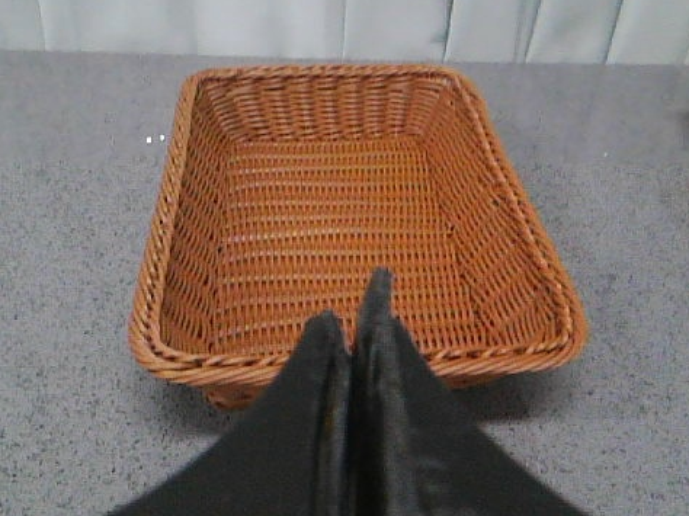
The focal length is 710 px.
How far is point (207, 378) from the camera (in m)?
0.346
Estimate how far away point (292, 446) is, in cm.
7.6
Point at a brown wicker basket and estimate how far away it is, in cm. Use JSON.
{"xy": [310, 176], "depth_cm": 58.2}
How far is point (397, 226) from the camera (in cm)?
53.2
